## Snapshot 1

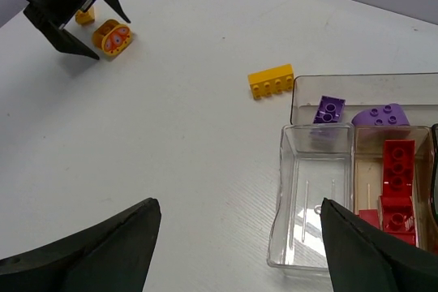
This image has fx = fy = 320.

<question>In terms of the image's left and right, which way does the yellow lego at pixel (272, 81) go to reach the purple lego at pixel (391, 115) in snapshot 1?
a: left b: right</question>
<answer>b</answer>
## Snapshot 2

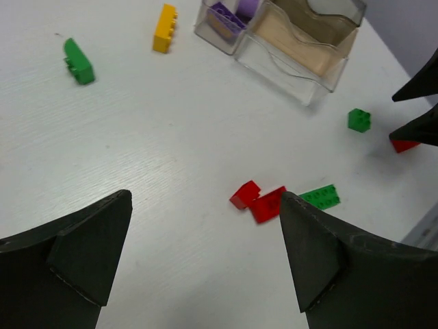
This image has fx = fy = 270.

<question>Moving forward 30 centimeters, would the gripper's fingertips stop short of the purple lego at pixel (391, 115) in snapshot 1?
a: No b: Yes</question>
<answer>a</answer>
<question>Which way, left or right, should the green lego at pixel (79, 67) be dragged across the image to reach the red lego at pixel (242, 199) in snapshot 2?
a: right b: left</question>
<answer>a</answer>
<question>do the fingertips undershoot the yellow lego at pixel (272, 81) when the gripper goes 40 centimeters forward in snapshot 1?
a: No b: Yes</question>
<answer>a</answer>
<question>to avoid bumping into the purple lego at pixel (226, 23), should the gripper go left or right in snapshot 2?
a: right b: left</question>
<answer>b</answer>
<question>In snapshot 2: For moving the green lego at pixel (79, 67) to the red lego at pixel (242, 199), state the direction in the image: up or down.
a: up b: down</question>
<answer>b</answer>
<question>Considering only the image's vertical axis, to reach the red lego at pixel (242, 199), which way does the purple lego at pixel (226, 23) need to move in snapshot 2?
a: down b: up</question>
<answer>a</answer>
